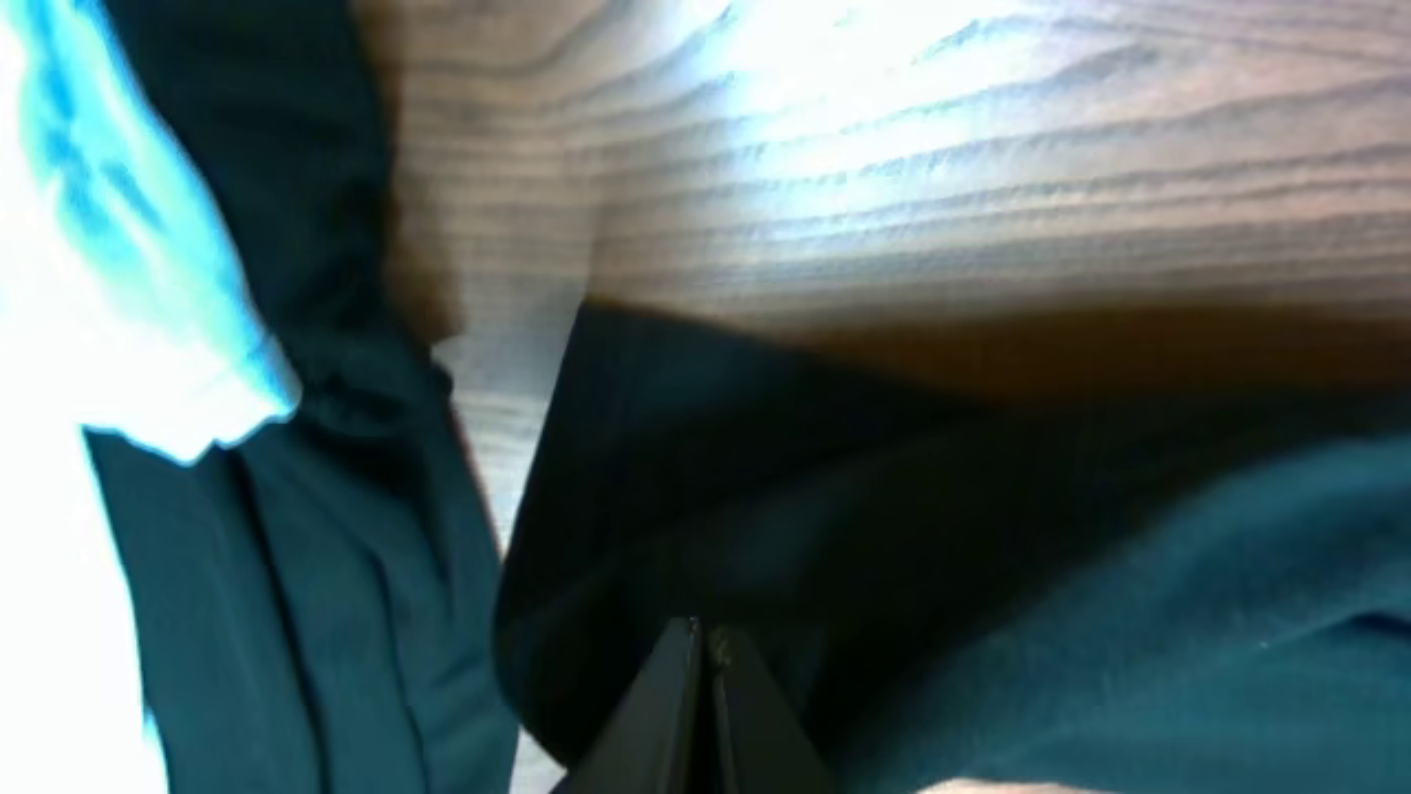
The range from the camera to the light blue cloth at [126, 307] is 161mm.
